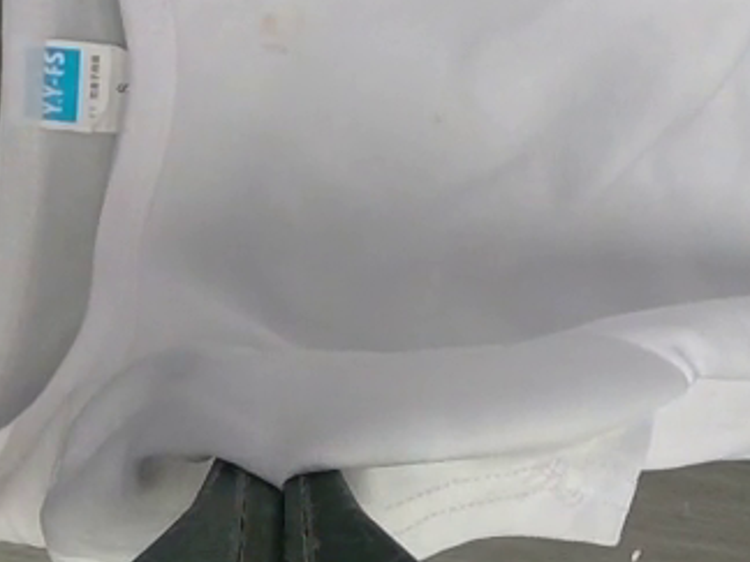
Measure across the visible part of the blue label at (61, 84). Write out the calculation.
Real span: about 2.1 cm
Edges: (61, 47), (61, 121)
Span in pixels = 121 - 47 = 74 px
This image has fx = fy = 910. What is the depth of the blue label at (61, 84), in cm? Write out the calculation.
Depth = focal length * real span / span in pixels = 910 * 2.1 / 74 = 25.8 cm
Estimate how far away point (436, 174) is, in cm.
30.4
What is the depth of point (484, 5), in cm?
29.3
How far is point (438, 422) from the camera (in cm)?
16.1
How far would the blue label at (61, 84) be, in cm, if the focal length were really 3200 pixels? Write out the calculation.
Depth = focal length * real span / span in pixels = 3200 * 2.1 / 74 = 90.8 cm
